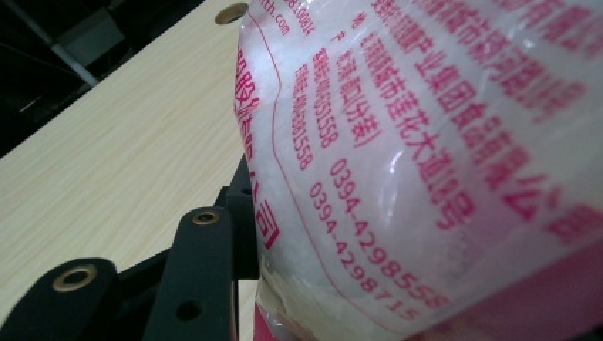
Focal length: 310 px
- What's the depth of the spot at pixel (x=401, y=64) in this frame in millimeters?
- Approx. 61 mm.
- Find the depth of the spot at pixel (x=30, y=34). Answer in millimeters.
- Approx. 1218 mm.
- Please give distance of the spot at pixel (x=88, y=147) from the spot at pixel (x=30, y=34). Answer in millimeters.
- Approx. 1339 mm.
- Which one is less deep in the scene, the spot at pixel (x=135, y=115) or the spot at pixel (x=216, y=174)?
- The spot at pixel (x=216, y=174).
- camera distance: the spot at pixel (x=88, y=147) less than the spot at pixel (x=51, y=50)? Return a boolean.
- True
